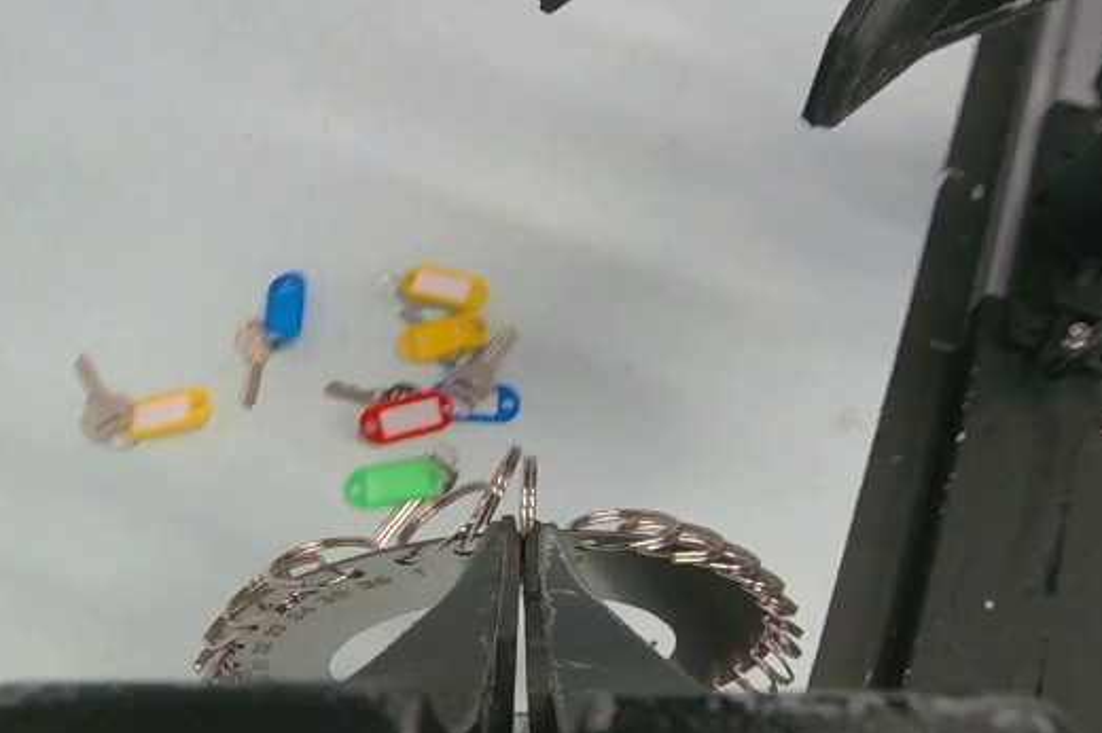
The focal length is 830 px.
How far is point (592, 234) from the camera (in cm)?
48.8
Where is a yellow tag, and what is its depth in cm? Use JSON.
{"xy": [427, 284], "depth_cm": 45.9}
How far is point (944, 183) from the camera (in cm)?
52.5
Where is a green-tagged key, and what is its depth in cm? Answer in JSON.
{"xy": [380, 486], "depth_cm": 41.2}
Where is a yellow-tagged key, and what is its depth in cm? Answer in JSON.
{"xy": [176, 412], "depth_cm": 41.8}
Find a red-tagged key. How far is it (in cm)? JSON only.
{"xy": [412, 416], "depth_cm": 42.3}
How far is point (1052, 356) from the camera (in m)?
0.455
